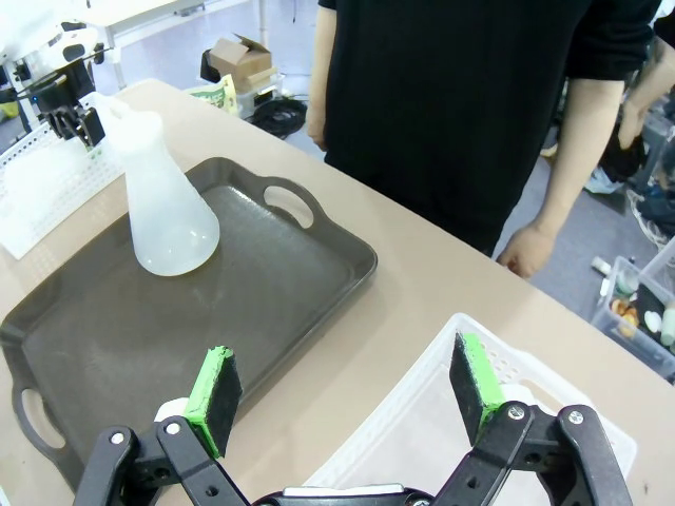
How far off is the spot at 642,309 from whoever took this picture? Approx. 1229 millimeters
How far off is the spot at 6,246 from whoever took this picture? Approx. 384 millimeters
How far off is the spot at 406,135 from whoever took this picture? Approx. 493 millimeters
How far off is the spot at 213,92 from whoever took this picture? Approx. 1701 millimeters
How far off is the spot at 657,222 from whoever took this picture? Approx. 1619 millimeters
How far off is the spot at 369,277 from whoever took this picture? Approx. 419 millimeters
